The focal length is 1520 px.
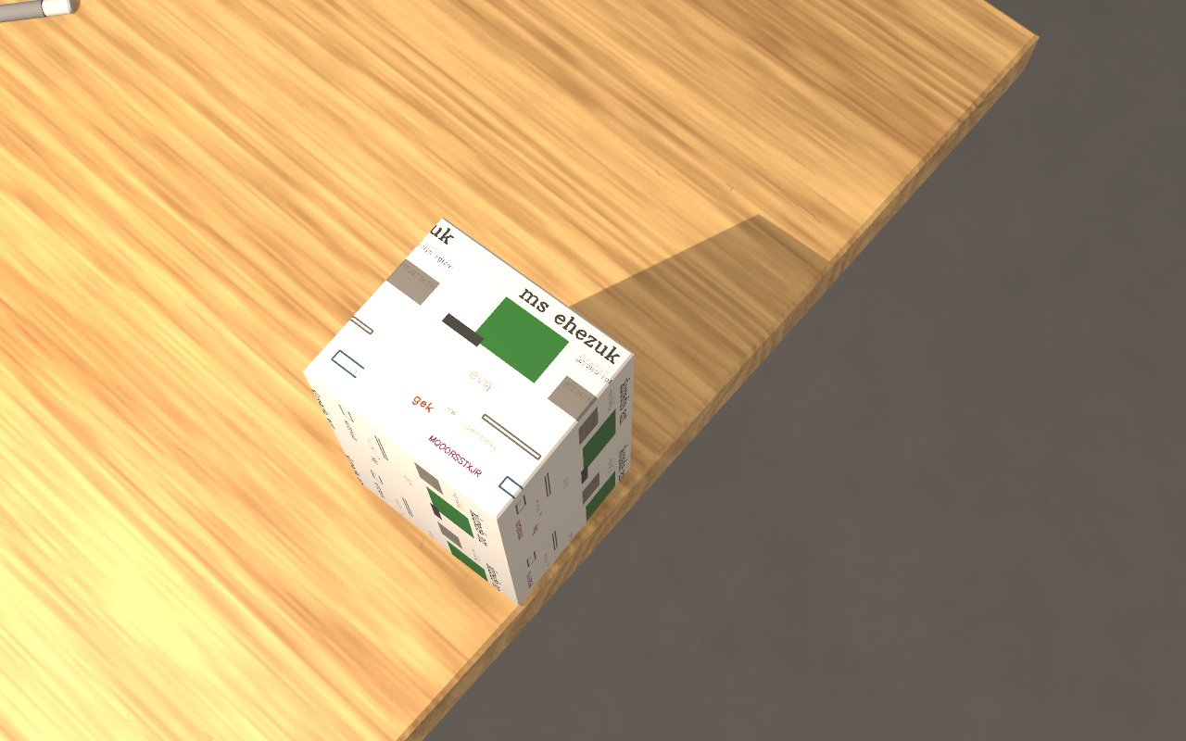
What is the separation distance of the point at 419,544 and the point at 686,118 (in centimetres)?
20.8

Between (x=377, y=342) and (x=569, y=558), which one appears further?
(x=569, y=558)

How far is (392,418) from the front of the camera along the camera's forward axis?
0.458m

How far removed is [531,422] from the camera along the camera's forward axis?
0.457m

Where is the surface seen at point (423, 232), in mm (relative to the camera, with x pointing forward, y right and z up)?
(610, -68, 55)

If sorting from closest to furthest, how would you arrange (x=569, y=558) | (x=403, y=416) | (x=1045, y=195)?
(x=403, y=416) < (x=569, y=558) < (x=1045, y=195)

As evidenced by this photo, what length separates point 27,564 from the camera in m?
0.562

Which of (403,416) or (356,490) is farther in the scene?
(356,490)

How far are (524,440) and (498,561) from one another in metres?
0.067

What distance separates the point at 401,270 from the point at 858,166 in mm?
227

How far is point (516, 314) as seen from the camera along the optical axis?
0.470 metres

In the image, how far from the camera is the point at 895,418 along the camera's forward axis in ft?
4.464

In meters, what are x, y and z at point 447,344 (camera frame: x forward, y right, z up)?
(0.467, -0.045, 0.008)

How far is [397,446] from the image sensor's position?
460 mm

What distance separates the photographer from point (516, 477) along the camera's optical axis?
1.480 feet

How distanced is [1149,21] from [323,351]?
126.8cm

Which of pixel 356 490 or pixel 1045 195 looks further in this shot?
pixel 1045 195

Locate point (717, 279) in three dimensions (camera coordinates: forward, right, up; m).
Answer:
(0.601, 0.049, 0.036)

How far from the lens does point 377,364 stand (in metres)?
0.465

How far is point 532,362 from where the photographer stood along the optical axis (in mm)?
464

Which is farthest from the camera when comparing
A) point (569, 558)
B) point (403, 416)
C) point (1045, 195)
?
point (1045, 195)

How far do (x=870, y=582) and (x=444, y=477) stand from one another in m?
0.913

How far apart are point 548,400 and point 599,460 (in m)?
0.064
